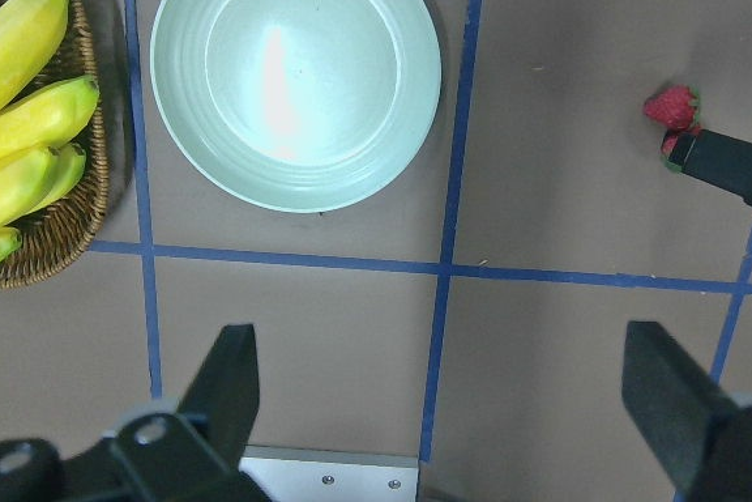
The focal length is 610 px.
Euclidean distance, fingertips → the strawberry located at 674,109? Estimated at 324 millimetres.
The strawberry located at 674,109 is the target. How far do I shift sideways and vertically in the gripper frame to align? It's 172 millimetres right and 37 millimetres up.
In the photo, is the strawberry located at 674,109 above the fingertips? Yes.
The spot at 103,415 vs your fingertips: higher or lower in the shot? In the shot, the spot at 103,415 appears lower than the fingertips.
